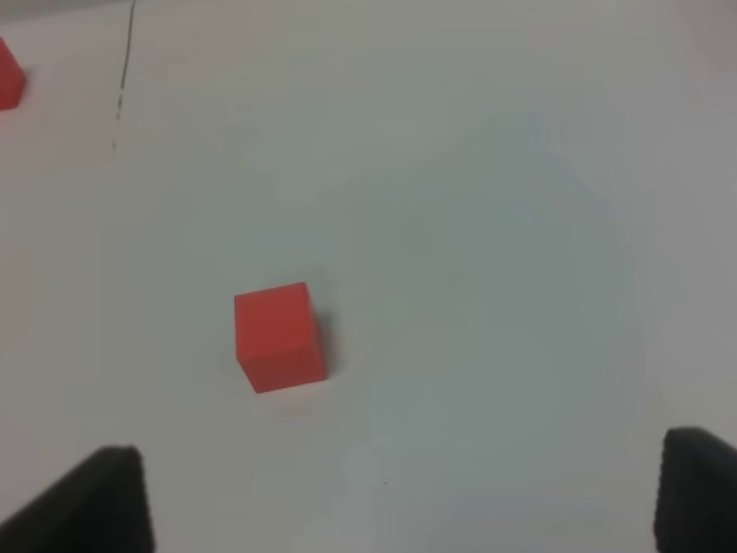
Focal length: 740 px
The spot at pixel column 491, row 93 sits 54.8 centimetres from the camera.
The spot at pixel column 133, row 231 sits 49.1 centimetres from the camera.
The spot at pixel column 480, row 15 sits 61.4 centimetres from the camera.
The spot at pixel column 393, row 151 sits 51.9 centimetres from the camera.
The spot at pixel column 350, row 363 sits 41.1 centimetres from the camera.
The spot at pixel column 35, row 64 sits 61.0 centimetres from the camera.
